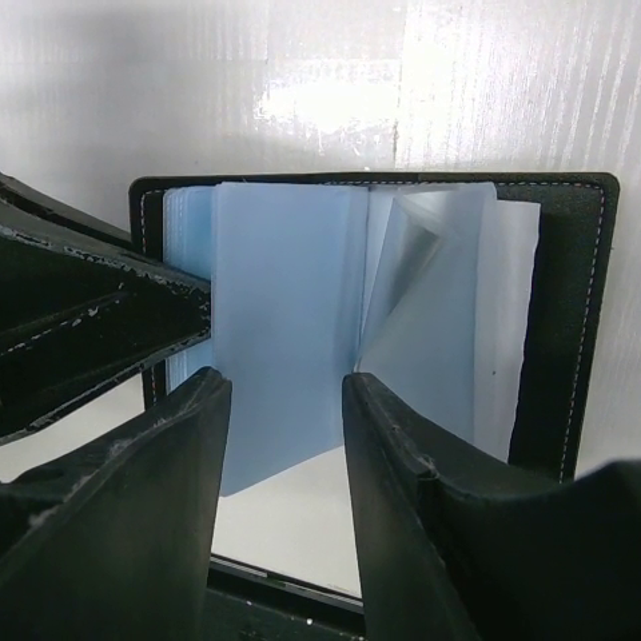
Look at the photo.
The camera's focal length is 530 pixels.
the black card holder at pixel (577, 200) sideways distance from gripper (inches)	right by 3.5
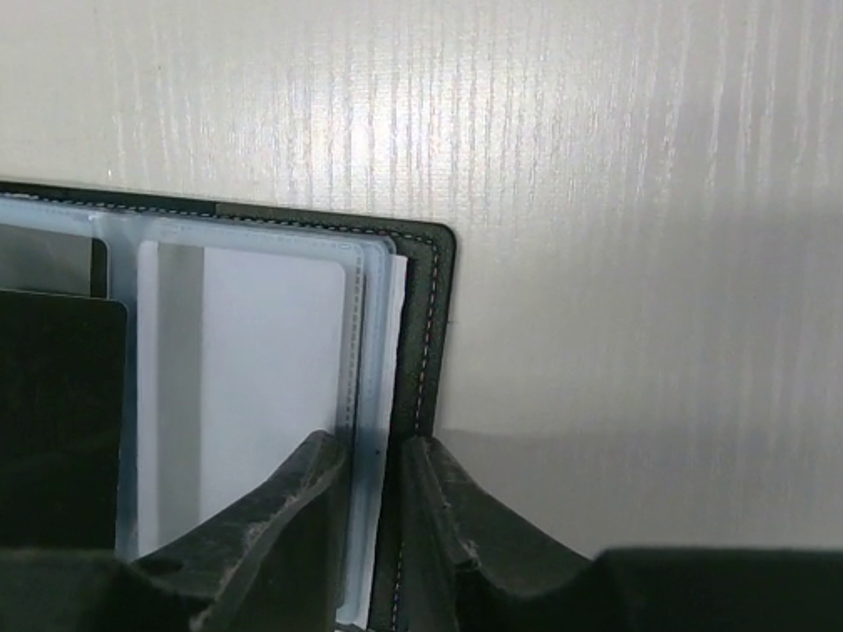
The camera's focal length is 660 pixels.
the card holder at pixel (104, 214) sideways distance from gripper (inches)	left by 2.6
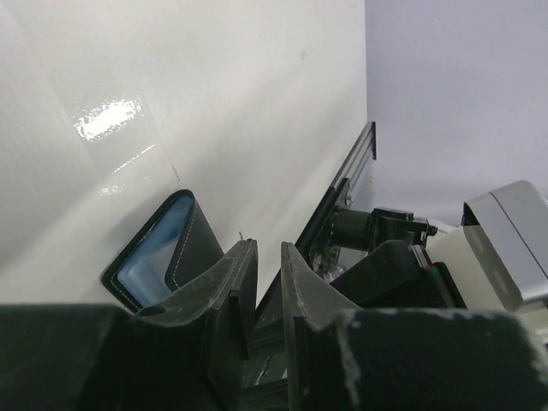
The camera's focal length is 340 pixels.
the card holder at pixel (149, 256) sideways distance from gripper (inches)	left by 2.9
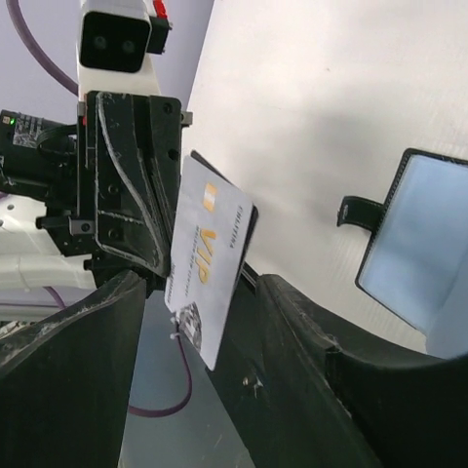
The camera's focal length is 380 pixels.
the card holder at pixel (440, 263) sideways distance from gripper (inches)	right by 5.4
